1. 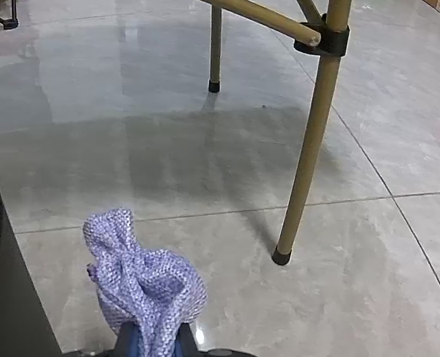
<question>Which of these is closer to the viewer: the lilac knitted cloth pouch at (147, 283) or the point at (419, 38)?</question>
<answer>The lilac knitted cloth pouch at (147, 283).</answer>
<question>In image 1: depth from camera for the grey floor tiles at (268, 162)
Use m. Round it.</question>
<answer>0.70 m.</answer>
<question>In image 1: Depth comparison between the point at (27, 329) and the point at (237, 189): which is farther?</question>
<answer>The point at (237, 189).</answer>
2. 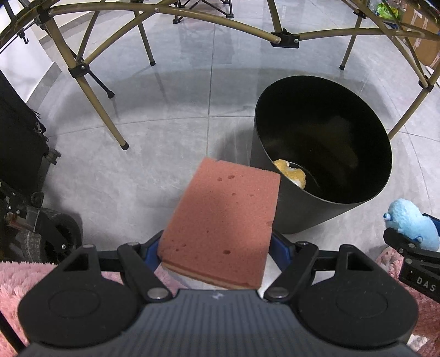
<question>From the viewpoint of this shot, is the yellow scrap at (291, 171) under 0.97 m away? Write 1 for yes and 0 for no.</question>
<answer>1</answer>
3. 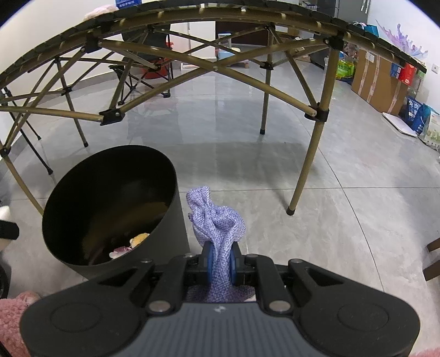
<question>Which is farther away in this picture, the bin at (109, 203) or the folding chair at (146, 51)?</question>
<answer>The bin.</answer>
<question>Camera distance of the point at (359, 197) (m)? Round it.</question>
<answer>0.61 m.</answer>
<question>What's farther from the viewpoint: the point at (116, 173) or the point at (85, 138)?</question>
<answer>The point at (85, 138).</answer>
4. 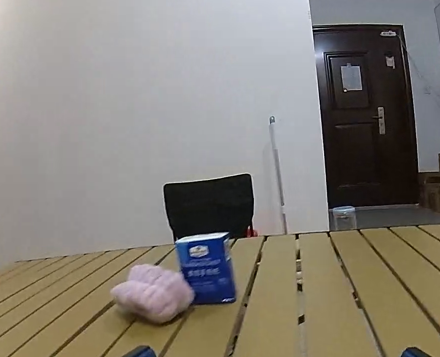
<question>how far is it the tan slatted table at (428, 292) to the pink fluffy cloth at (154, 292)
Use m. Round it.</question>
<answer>0.28 m.</answer>
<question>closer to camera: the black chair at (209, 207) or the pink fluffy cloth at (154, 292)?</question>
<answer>The pink fluffy cloth.</answer>
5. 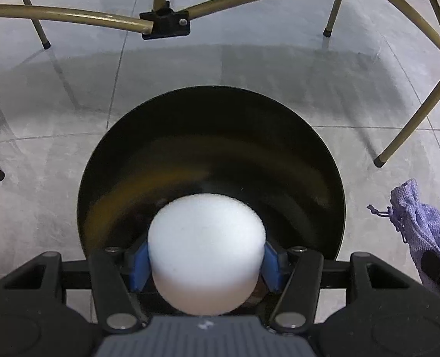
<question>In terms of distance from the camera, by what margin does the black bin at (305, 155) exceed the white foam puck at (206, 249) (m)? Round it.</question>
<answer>0.16 m.</answer>
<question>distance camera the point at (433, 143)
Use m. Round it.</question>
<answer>0.59 m.</answer>
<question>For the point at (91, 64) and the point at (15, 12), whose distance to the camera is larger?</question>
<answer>The point at (91, 64).</answer>
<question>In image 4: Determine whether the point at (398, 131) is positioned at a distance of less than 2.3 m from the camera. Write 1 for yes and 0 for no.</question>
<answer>0</answer>
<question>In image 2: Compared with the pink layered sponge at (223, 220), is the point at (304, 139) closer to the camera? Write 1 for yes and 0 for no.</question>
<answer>0</answer>
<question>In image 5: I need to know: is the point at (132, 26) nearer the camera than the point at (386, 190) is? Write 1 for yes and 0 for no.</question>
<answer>1</answer>
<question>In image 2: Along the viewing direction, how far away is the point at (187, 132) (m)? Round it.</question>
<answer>0.58 m.</answer>
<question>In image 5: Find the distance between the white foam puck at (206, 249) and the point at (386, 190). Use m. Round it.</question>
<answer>0.55 m.</answer>
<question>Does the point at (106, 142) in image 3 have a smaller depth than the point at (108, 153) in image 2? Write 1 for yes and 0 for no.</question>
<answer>0</answer>
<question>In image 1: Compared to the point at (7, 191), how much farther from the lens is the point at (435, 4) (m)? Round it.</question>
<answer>1.05 m.</answer>
